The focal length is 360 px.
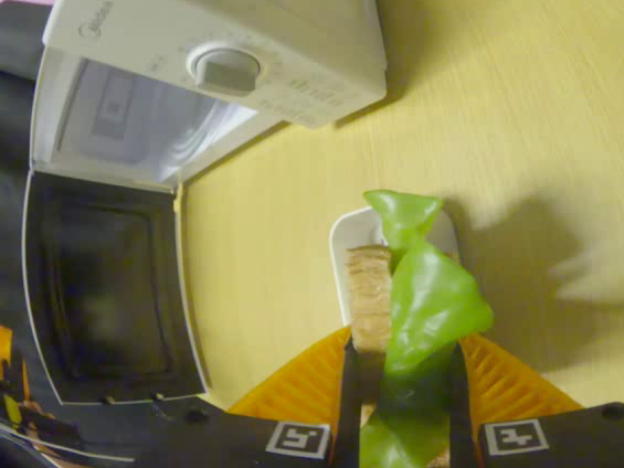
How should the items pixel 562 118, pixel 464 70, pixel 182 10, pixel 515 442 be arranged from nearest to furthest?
pixel 515 442, pixel 182 10, pixel 562 118, pixel 464 70

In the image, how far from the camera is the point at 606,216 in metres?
0.149

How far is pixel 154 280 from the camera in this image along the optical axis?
20.08 inches

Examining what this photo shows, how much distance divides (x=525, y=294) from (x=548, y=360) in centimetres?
5.3

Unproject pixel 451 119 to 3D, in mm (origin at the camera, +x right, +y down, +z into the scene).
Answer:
(96, -91, 225)

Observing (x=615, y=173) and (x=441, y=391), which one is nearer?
(x=441, y=391)

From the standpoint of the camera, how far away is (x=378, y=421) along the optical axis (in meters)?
0.116

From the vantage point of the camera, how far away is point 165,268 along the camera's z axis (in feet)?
1.728

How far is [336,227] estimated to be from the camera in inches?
9.20

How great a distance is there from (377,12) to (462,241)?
0.260m

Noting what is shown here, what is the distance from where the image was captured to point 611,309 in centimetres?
14.5

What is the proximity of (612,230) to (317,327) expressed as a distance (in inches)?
10.07

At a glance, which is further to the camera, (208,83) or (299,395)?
(208,83)

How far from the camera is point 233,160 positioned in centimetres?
44.2

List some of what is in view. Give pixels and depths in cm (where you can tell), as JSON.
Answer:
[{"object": "small white plate", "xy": [350, 240]}, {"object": "white microwave", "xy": [222, 23], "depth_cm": 15.5}]

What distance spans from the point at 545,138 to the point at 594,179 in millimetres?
44

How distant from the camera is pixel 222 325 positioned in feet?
1.507

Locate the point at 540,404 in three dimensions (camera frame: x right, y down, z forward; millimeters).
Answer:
(60, 60, 76)
